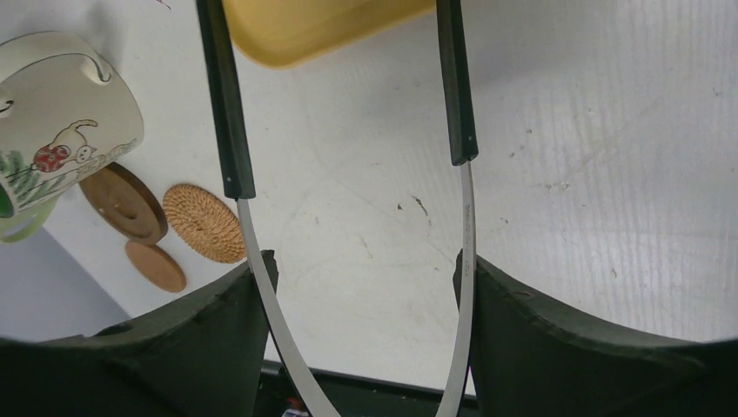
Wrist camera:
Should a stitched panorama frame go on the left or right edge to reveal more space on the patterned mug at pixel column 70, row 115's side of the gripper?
Left.
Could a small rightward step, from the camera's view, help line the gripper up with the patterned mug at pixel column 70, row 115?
No.
